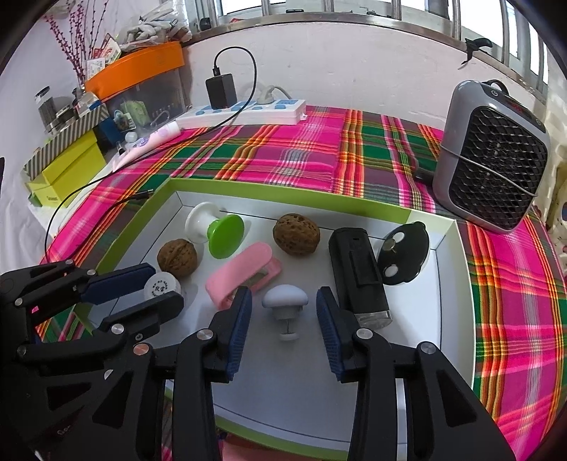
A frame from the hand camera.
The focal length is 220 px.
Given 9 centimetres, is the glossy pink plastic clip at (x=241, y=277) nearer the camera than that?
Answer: no
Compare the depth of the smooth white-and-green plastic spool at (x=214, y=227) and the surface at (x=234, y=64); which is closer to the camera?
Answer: the smooth white-and-green plastic spool at (x=214, y=227)
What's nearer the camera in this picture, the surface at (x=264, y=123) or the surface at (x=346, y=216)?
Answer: the surface at (x=346, y=216)
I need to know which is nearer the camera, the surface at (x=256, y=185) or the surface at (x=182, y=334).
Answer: the surface at (x=182, y=334)
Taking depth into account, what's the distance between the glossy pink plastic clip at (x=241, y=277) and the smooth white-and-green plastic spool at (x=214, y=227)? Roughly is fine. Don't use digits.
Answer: four centimetres
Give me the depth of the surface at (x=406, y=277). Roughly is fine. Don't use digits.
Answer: eleven centimetres
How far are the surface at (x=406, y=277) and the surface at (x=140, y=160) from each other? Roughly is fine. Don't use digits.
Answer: forty centimetres
